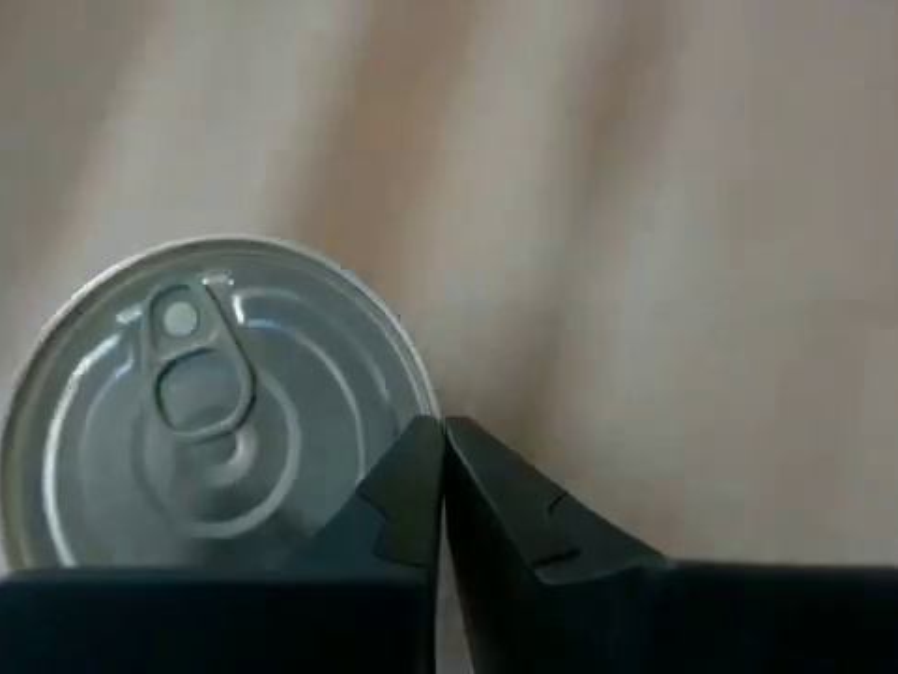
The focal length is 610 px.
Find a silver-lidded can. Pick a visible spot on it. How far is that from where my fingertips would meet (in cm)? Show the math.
Where the fingertips would meet: pixel (445, 448), depth ≈ 11.0 cm
Silver-lidded can: pixel (225, 384), depth ≈ 12.7 cm
Ahead = object depth - fingertip depth = 12.7 - 11.0 = 1.7 cm
Right of the fingertips ≈ -4.4 cm
Down from the fingertips ≈ -1.0 cm
Straight-line distance = sqrt(ahead^2 + right^2 + down^2) = sqrt(1.7^2 + (-4.4)^2 + (-1.0)^2) = 4.8 cm
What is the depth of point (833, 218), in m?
0.149
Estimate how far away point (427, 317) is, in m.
0.154
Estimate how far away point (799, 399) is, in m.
0.141
